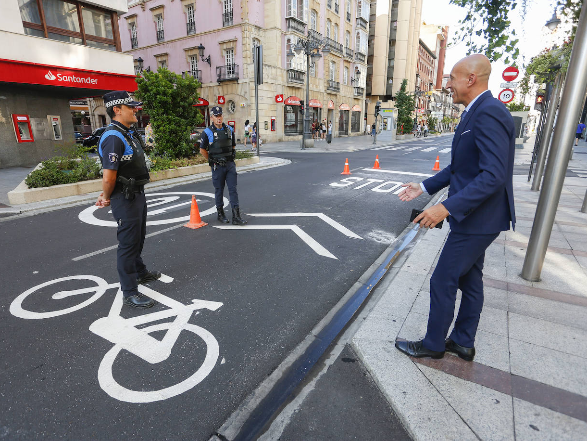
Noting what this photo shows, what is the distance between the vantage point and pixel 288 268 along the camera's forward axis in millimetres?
4609

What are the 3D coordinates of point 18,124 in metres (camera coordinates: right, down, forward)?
(-11.62, -4.03, 13.82)

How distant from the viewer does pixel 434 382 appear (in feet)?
8.36

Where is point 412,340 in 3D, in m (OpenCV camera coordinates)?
(1.05, 1.06, 2.99)

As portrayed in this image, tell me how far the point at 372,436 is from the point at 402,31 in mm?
64671

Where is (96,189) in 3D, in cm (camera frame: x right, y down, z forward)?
(-560, -88, 936)

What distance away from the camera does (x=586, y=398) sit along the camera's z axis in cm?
236

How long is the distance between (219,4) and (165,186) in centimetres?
2434

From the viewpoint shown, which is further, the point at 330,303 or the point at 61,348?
the point at 330,303

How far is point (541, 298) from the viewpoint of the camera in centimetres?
370

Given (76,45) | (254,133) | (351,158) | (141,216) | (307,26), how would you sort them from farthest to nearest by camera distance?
1. (307,26)
2. (254,133)
3. (351,158)
4. (76,45)
5. (141,216)

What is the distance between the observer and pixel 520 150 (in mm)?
24494

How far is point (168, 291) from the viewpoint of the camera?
391 cm

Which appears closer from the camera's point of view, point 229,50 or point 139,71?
point 229,50

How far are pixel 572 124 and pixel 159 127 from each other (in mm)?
11356

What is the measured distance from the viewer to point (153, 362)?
2.75m

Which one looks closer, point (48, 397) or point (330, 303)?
point (48, 397)

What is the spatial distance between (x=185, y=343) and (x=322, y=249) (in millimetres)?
2805

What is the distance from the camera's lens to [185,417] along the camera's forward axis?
2.26m

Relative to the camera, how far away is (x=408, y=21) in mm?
54386

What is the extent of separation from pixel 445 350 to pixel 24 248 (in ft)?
19.9

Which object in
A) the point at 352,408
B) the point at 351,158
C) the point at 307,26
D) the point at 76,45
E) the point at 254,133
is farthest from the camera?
the point at 307,26

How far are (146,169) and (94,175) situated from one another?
7347mm
